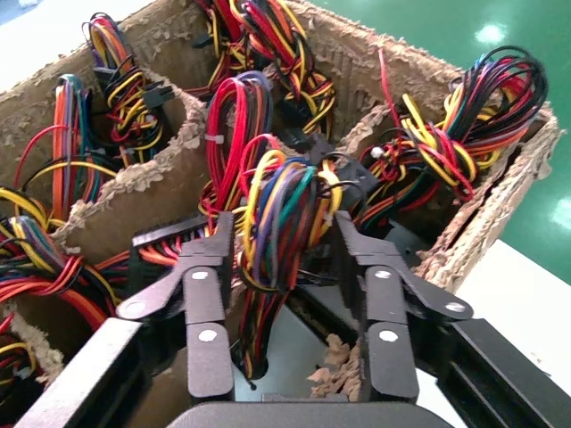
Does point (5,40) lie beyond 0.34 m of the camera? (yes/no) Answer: yes
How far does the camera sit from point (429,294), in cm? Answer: approx. 11.0 cm
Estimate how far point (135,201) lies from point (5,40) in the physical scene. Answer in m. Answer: approx. 0.754 m
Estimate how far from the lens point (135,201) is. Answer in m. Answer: approx. 0.231 m
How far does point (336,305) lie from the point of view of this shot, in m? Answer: approx. 0.278 m
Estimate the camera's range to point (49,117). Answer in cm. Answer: approx. 25.0 cm
